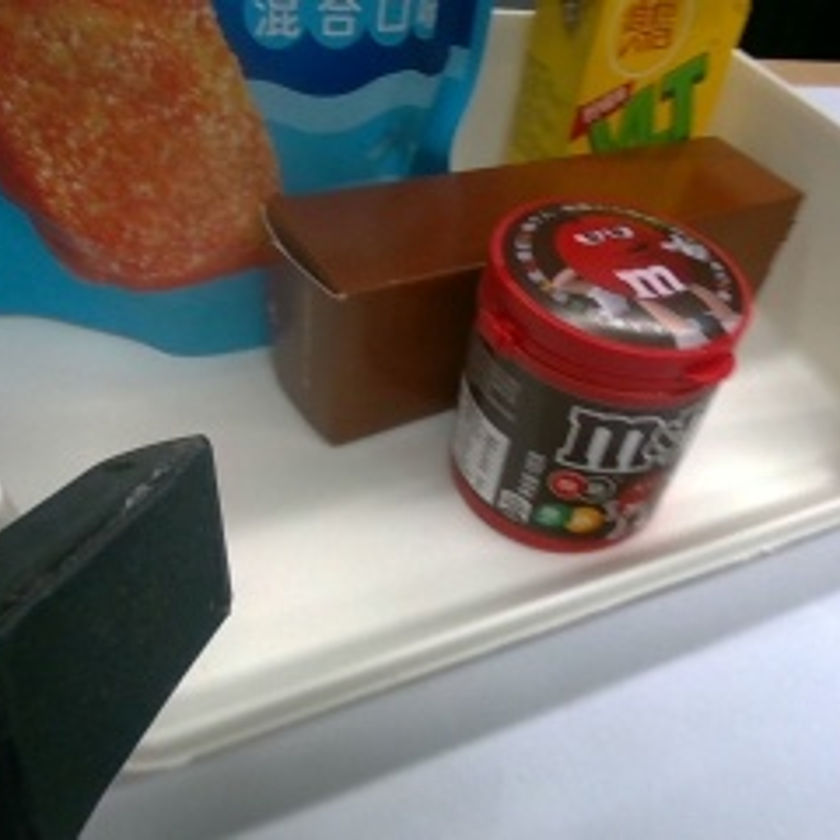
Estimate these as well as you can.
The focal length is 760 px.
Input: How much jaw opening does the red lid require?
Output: 6.1 cm.
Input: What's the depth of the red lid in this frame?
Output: 17.0 cm.
